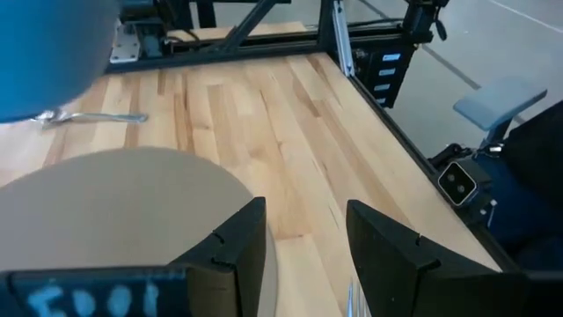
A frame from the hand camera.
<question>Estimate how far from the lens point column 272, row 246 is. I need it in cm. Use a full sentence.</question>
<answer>The camera sees point column 272, row 246 at a depth of 31.6 cm.</answer>
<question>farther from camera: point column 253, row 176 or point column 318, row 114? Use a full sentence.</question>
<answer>Between point column 253, row 176 and point column 318, row 114, the one lying at greater depth is point column 318, row 114.</answer>
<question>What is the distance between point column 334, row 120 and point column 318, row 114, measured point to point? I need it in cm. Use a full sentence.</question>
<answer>The distance of point column 334, row 120 from point column 318, row 114 is about 3.1 cm.</answer>
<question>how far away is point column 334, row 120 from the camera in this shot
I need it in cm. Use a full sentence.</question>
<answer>Measured from the camera, point column 334, row 120 is 47.6 cm away.</answer>
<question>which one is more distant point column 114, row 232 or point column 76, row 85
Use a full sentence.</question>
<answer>In this photo, of point column 114, row 232 and point column 76, row 85, the more distant one is point column 114, row 232.</answer>
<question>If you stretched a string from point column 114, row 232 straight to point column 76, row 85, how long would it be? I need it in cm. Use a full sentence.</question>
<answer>The segment joining point column 114, row 232 and point column 76, row 85 has a length of 22.1 cm.</answer>
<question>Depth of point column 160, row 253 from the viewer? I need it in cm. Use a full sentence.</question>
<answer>The camera depth at point column 160, row 253 is 30.6 cm.</answer>
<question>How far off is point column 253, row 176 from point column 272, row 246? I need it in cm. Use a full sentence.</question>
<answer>The 3D distance between point column 272, row 246 and point column 253, row 176 comes to 10.5 cm.</answer>
